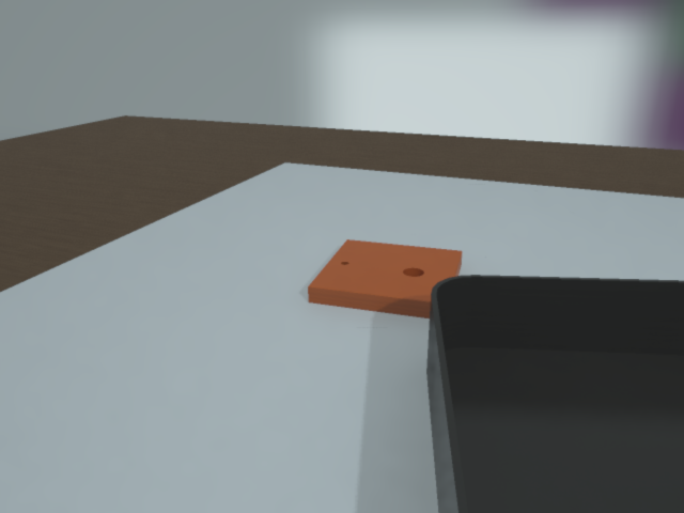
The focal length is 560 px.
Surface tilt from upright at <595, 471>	90°
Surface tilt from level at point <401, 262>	0°
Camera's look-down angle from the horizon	23°
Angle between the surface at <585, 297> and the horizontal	90°
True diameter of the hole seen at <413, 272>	0.5 inches
